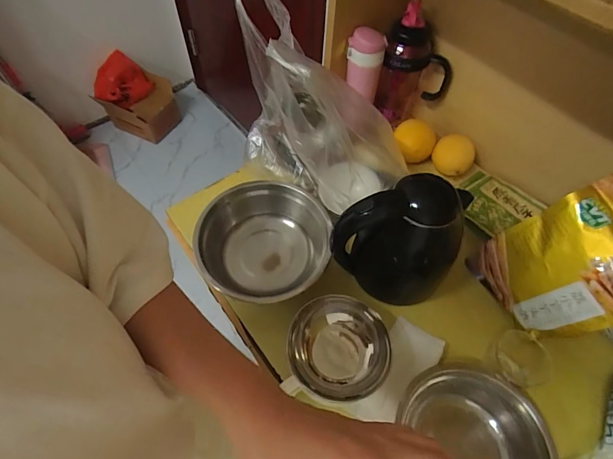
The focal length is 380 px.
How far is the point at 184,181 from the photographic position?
203.2 cm

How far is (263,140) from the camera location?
71.1 cm

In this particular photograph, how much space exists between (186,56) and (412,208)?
7.104 feet

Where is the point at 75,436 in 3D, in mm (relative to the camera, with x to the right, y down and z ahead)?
(-133, 118, 216)

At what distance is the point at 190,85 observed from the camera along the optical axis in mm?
2324

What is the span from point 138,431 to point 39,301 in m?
0.12

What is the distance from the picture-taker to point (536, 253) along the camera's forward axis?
55.9cm

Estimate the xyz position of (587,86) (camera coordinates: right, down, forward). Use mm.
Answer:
(602, -310, 813)

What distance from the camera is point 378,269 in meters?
0.63

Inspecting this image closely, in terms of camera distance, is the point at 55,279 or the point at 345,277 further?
the point at 345,277

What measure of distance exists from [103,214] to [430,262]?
47.5 cm

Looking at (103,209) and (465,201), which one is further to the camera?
(465,201)

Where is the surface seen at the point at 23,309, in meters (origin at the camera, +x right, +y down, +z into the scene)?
(-0.151, 0.042, 0.197)

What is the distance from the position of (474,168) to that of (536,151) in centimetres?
16.0

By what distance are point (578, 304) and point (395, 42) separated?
53.8 cm

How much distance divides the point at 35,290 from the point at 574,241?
599 mm

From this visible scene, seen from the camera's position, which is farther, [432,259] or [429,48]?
[429,48]

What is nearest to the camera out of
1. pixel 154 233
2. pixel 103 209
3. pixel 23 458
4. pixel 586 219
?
pixel 23 458

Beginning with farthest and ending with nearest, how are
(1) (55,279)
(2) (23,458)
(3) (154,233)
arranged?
(3) (154,233)
(1) (55,279)
(2) (23,458)

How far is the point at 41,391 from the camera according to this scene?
0.655ft

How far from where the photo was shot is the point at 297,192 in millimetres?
694

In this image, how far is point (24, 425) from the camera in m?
0.19

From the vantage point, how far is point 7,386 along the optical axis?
7.20 inches
